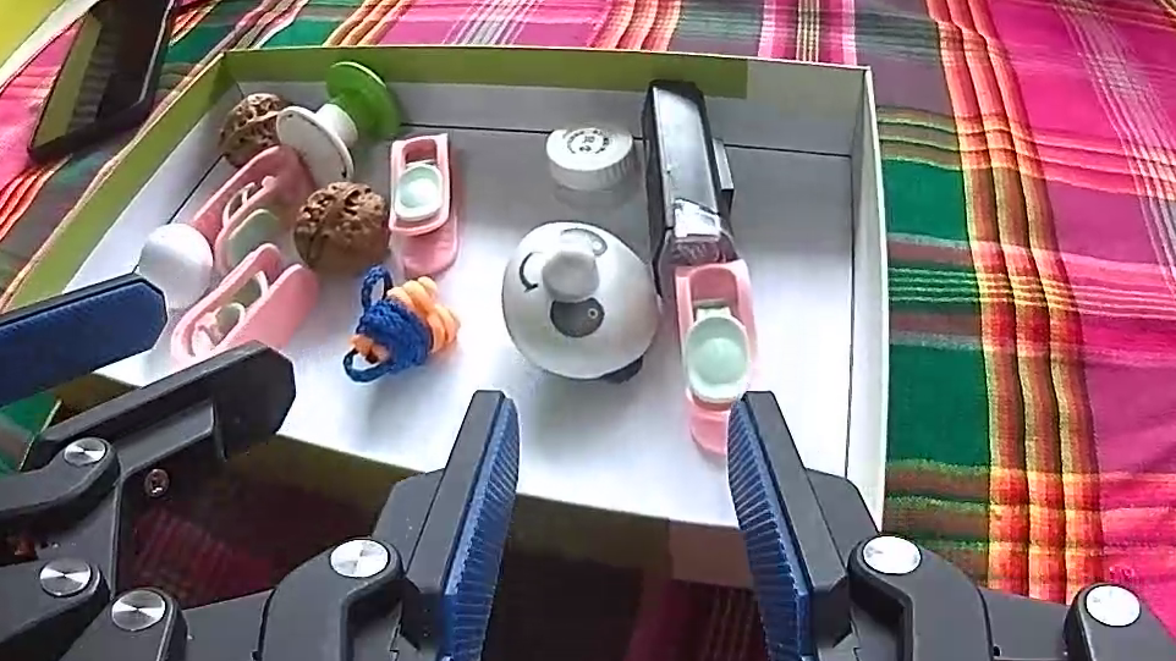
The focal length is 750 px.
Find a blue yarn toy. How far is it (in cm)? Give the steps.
Location: (407, 324)
Edges: (394, 372), (415, 279)
Span in the image = √((415 - 394)² + (372 - 279)²) = 95 px
True span ≈ 2.5 cm
Depth = focal length × true span / span in the image = 750 × 2.5 / 95 = 19.7 cm
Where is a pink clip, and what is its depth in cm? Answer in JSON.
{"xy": [421, 197], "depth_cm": 21.0}
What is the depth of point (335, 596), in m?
0.070
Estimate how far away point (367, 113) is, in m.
0.247
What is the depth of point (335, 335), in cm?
20.5
